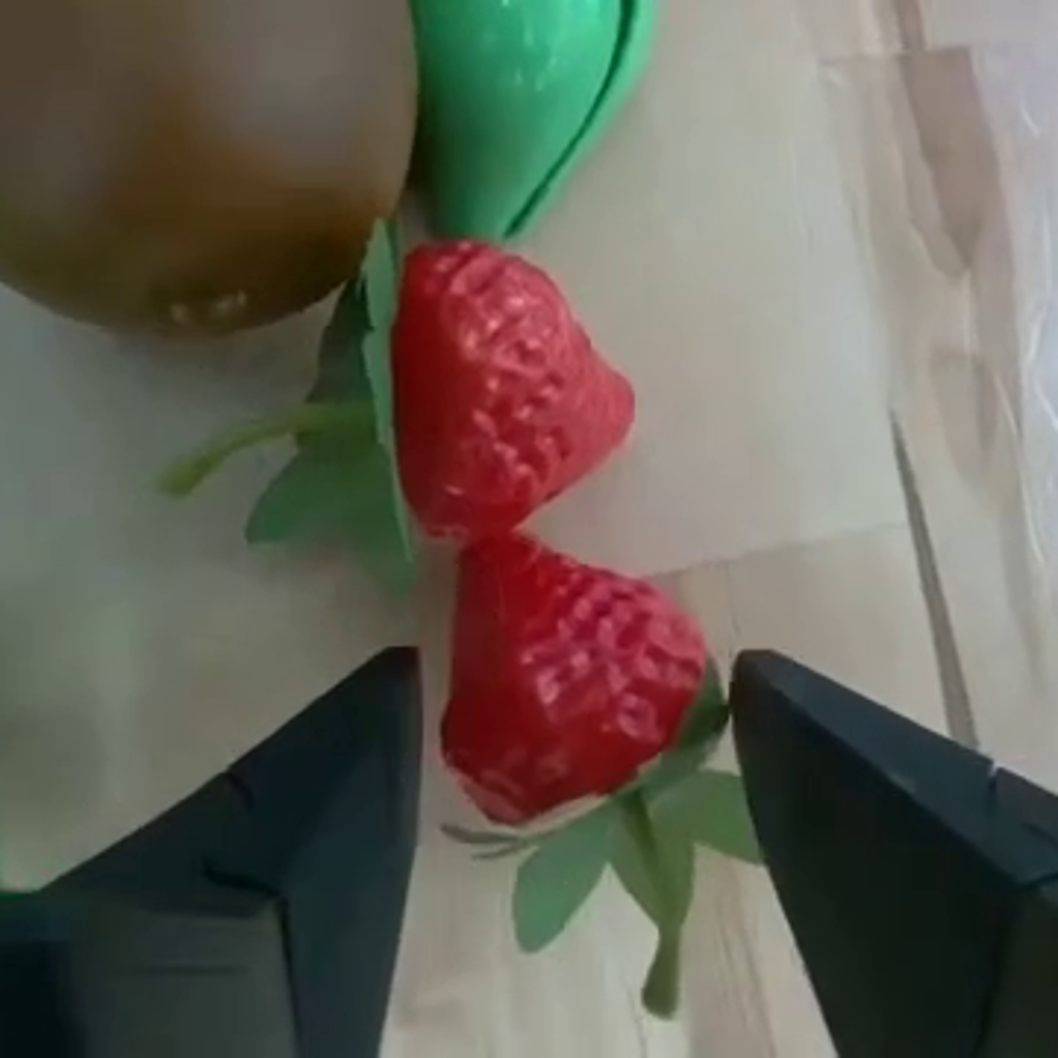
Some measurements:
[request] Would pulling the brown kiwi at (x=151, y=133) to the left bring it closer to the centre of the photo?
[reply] no
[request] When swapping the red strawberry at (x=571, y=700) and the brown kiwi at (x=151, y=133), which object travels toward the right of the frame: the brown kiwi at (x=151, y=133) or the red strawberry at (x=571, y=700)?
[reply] the brown kiwi
